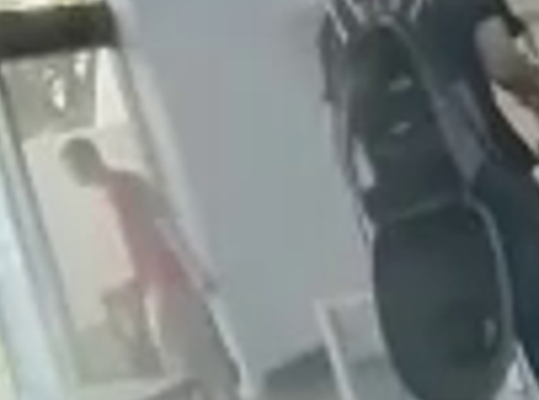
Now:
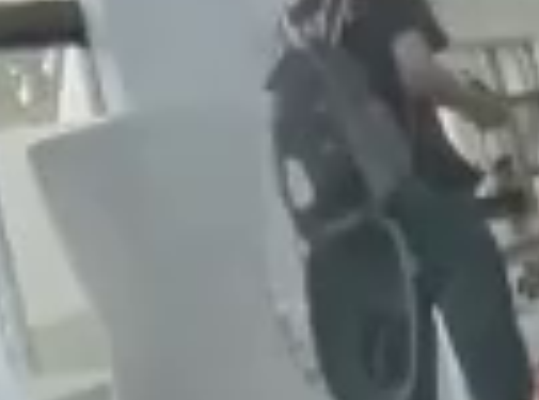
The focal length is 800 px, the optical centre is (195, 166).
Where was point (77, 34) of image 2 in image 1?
[108, 36]
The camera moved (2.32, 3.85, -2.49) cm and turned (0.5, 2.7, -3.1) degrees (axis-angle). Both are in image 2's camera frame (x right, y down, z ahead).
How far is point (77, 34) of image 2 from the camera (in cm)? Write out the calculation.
Match in image 1: (108, 36)
Lens distortion: small
Without the rotation = (108, 36) rotated by (-0.5, -2.7, 3.1) degrees = (77, 37)
Shift in y = 37 - 34 = 3 px, too small to triangulate
Estimated depth ≈ 679.0 cm
